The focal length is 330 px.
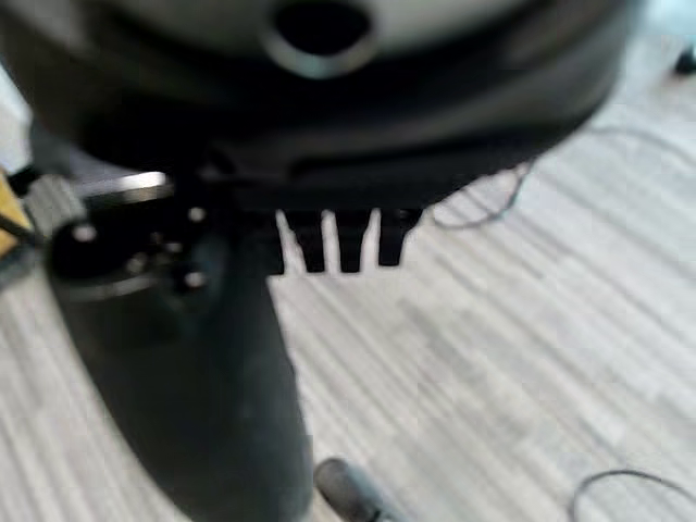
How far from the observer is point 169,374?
0.202ft

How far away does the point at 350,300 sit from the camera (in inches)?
27.23

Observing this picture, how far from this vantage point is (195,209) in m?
0.061

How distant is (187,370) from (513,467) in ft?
2.125

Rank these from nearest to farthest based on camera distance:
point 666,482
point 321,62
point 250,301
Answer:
point 321,62 → point 250,301 → point 666,482

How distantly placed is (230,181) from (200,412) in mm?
48

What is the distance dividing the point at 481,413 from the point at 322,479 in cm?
29.5

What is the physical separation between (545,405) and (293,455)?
62.9cm

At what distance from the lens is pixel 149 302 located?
0.054 meters

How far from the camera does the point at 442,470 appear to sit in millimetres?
552

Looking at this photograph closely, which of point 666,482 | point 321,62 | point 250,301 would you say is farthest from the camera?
point 666,482

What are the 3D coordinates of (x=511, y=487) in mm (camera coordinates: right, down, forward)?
(268, 349, 533)

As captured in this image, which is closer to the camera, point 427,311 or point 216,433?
point 216,433

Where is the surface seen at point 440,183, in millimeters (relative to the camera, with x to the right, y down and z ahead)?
(19, -18, 65)

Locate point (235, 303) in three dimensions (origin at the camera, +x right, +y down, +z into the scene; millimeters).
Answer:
(-23, 6, 68)

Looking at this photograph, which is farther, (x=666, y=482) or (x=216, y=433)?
(x=666, y=482)

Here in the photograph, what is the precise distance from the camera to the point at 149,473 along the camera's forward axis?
7.7cm

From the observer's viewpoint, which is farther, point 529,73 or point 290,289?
point 290,289

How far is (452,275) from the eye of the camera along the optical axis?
0.697 meters

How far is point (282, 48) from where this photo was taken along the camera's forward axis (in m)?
0.048

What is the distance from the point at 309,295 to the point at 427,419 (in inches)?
13.07

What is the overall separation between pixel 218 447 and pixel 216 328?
0.104 ft

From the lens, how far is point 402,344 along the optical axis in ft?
2.125
